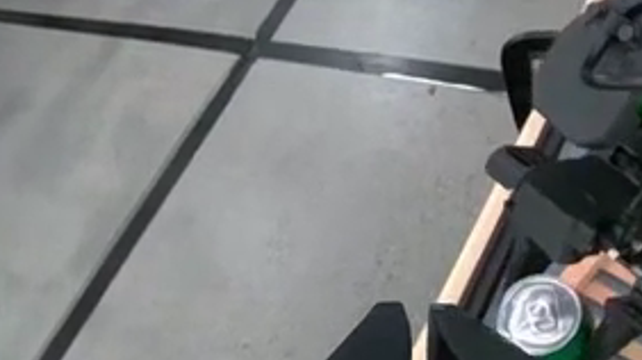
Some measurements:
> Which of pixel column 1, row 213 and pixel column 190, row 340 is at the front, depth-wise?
Of pixel column 1, row 213 and pixel column 190, row 340, the shallower in depth is pixel column 190, row 340.
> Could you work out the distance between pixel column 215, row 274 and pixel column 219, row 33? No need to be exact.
The segment joining pixel column 215, row 274 and pixel column 219, row 33 has a length of 3 ft.
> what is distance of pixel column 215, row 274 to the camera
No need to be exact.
Pixel column 215, row 274 appears at a camera distance of 6 ft.
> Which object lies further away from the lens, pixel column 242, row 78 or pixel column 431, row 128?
Between pixel column 242, row 78 and pixel column 431, row 128, the more distant from the lens is pixel column 242, row 78.
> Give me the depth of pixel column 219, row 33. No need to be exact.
Pixel column 219, row 33 is at a depth of 9 ft.
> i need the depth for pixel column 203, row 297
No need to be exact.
Along the camera's viewing axis, pixel column 203, row 297 is 6 ft out.
